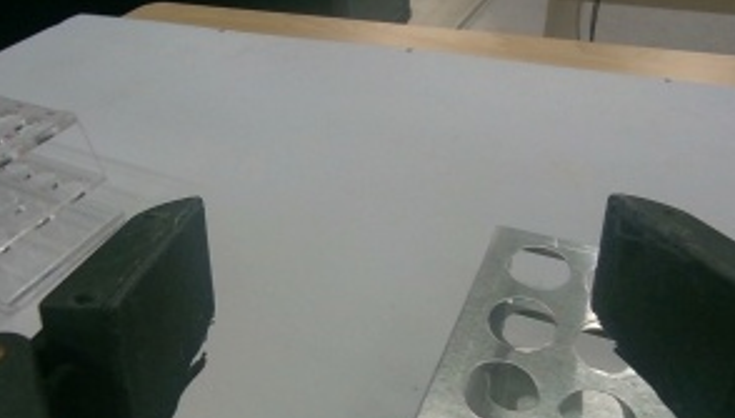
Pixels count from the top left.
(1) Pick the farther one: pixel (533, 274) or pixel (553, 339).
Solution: pixel (533, 274)
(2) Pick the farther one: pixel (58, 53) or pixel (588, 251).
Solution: pixel (58, 53)
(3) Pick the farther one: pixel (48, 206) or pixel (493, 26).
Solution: pixel (493, 26)
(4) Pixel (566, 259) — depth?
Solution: ~16.9 cm
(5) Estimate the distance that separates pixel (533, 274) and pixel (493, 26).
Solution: ~230.9 cm
